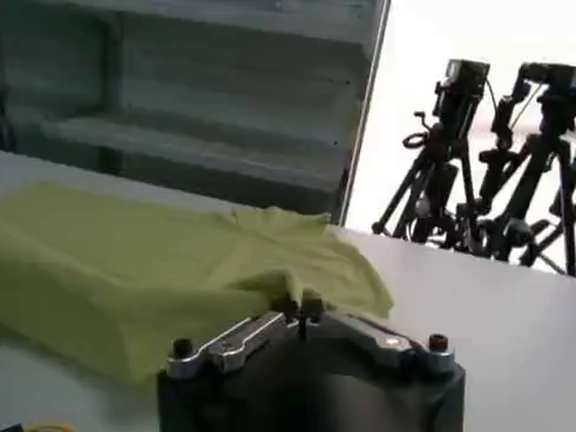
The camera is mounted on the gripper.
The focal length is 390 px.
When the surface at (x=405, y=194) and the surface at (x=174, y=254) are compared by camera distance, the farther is the surface at (x=405, y=194).
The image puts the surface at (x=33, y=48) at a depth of 42.8 inches.
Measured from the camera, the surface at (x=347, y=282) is 17.3 inches away.
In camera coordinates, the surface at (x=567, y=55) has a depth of 50.1 inches.
